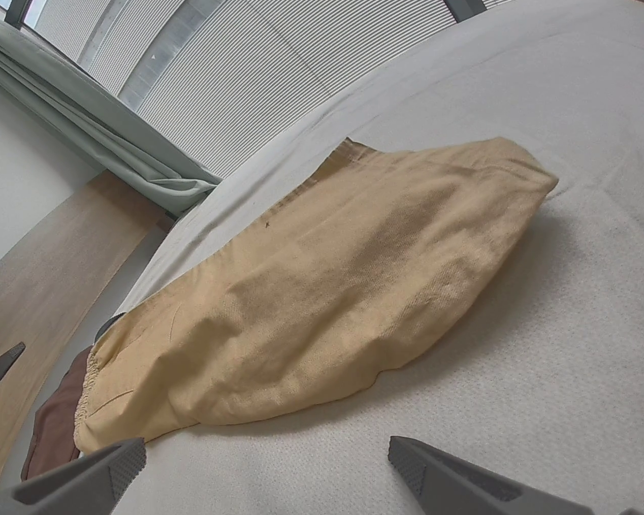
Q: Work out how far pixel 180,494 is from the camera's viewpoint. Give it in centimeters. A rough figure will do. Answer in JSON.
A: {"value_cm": 11}
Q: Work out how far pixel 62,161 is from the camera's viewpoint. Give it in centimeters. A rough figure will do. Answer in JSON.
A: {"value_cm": 86}
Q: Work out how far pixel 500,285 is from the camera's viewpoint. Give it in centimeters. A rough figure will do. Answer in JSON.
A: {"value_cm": 10}
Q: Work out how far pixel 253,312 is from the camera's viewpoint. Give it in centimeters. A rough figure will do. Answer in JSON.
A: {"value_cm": 15}
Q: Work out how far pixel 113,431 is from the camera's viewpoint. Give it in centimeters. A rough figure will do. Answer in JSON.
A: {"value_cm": 15}
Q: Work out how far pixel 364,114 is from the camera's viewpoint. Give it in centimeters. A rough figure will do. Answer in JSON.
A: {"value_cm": 43}
